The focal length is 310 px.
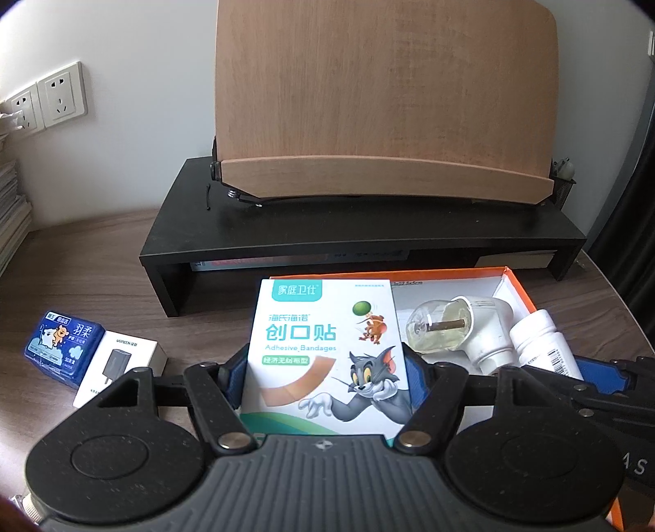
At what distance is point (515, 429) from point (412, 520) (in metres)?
0.037

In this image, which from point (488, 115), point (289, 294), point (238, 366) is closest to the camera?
point (238, 366)

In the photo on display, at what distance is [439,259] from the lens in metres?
0.329

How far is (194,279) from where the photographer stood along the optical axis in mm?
295

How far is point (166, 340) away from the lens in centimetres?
24.1

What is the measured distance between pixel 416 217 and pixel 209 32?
32.1cm

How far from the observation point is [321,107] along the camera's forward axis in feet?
0.764

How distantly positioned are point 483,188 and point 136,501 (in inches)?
13.53

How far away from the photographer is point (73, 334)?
0.194 metres

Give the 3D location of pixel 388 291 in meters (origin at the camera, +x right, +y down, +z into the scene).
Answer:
(0.031, 0.006, 0.150)

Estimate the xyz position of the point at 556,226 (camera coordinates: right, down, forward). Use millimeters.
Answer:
(279, -64, 288)

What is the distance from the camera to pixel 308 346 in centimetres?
12.7

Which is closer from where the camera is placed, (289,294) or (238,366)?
(238,366)

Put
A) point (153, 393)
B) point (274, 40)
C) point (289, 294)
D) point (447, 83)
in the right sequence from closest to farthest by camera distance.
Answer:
1. point (153, 393)
2. point (289, 294)
3. point (274, 40)
4. point (447, 83)

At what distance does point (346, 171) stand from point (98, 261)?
315mm

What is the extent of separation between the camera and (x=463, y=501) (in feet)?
0.131

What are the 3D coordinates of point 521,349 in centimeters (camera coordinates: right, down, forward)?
(11.3, 4.0, 14.6)

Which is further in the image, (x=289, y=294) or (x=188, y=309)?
(x=188, y=309)

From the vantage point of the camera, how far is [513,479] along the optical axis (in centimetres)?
4.1

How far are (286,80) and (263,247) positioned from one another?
14.4 cm

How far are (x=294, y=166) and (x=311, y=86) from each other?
73mm

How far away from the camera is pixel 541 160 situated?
0.285 metres

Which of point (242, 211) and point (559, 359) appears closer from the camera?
point (559, 359)
